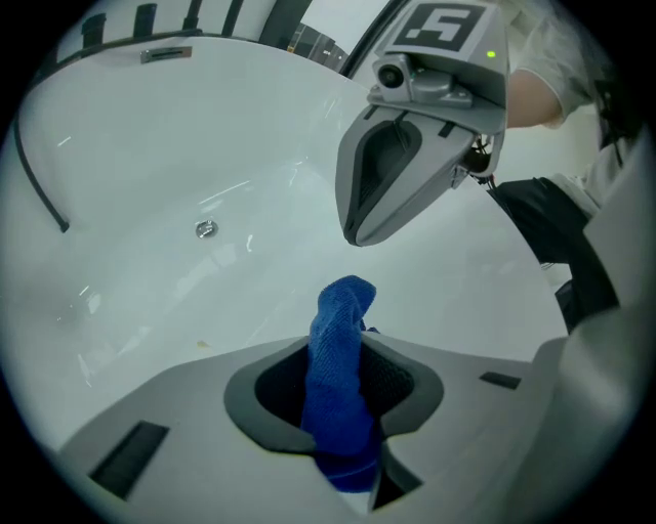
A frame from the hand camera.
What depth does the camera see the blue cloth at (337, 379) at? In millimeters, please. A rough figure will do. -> 61 millimetres
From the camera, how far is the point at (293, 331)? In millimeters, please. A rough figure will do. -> 340 millimetres
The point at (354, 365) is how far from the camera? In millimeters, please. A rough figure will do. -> 69 millimetres
